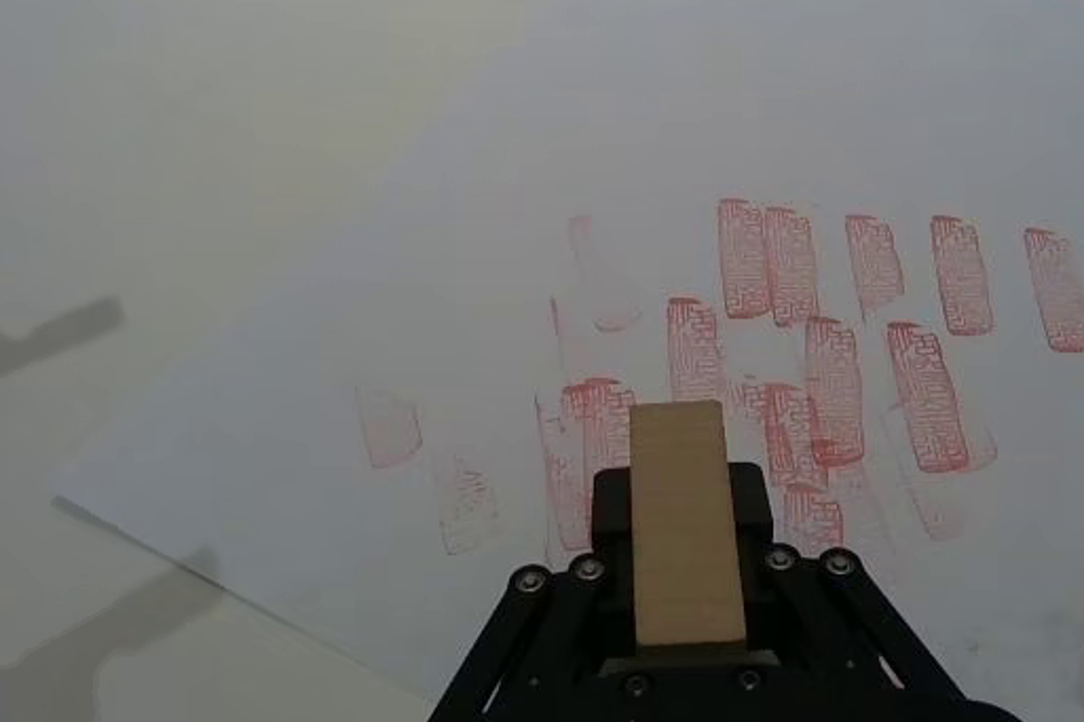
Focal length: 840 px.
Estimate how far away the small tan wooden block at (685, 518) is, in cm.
15.9
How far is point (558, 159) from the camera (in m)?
0.22
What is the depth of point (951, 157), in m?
0.22
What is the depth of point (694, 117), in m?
0.23
